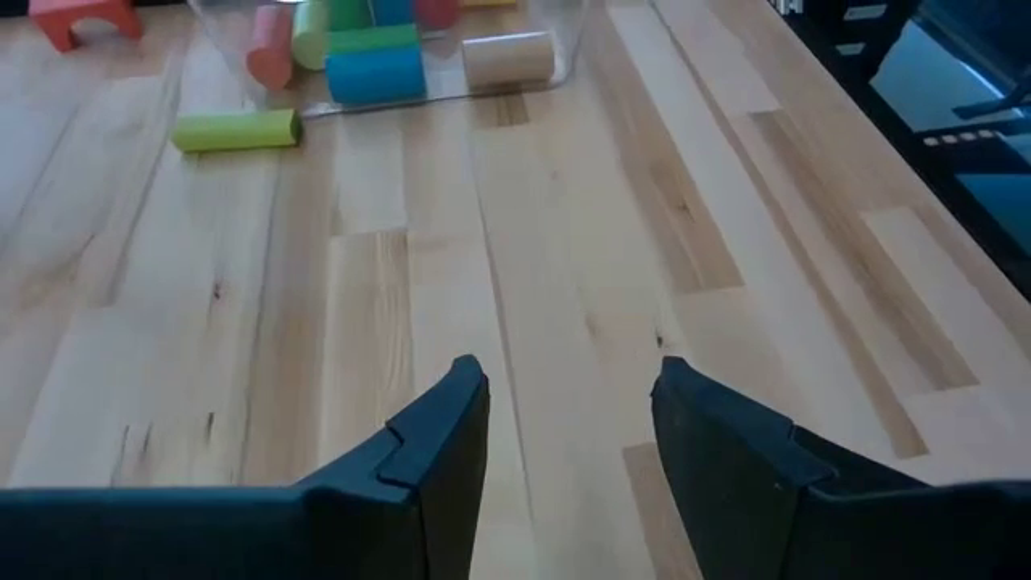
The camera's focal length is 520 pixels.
[INFO] the blue block at [374, 78] maximum length: 2.5 in
[INFO] real length of the tan cylinder at [509, 58]: 2.5 in
